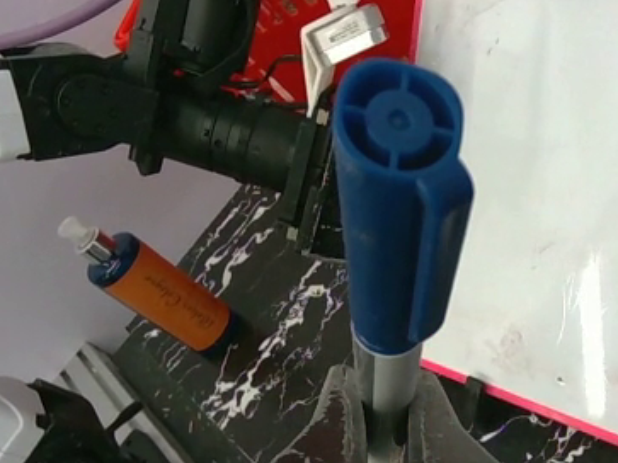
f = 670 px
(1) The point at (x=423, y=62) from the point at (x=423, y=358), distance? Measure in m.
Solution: about 0.216 m
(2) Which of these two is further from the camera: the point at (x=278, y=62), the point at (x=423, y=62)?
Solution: the point at (x=278, y=62)
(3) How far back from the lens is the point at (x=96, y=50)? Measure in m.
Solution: about 0.764 m
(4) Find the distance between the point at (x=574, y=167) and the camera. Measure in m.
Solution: about 0.375 m
